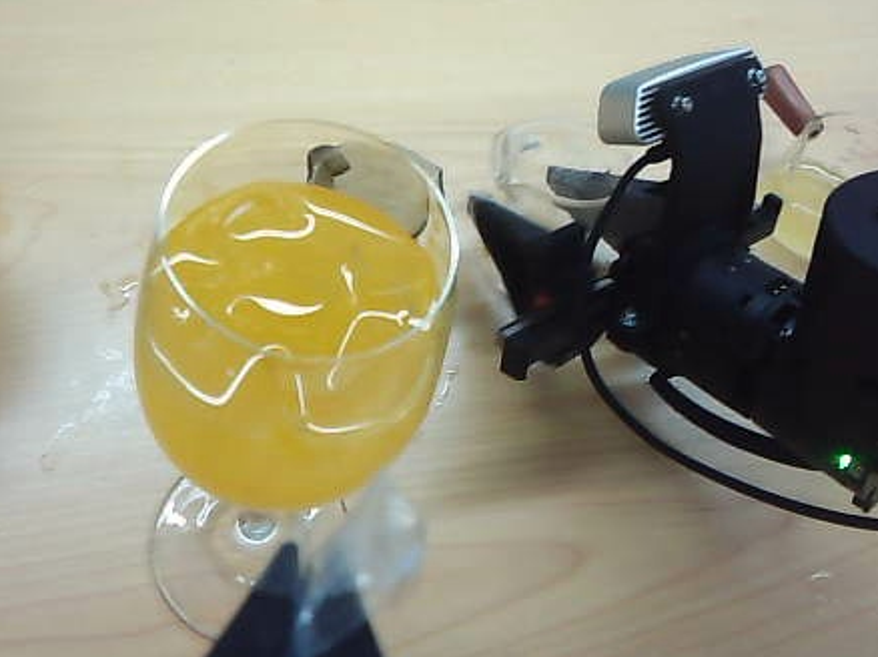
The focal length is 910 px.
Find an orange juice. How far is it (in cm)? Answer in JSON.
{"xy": [287, 379], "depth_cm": 19.1}
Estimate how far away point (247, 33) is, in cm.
52.1
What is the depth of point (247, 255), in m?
0.218
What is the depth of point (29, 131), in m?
0.449
